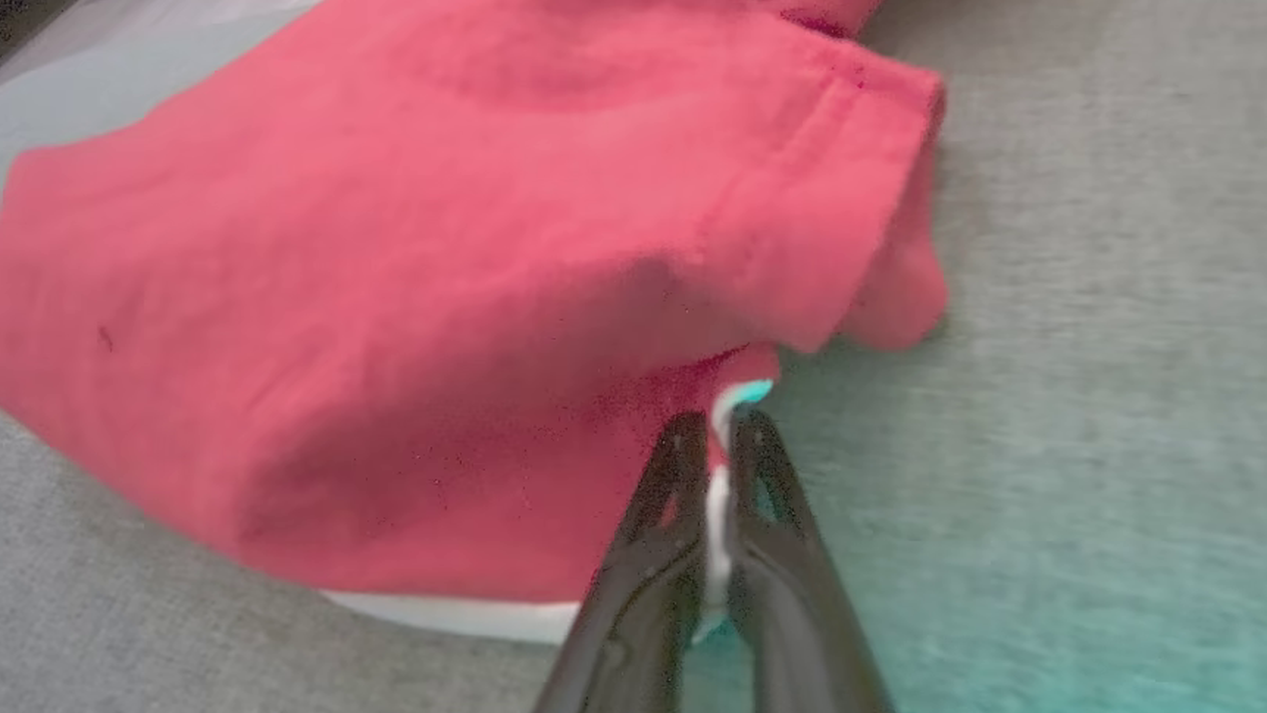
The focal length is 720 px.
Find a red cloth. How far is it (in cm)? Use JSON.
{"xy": [352, 305], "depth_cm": 8.5}
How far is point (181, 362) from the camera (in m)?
0.091
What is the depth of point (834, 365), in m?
0.109
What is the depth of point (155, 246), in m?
0.094
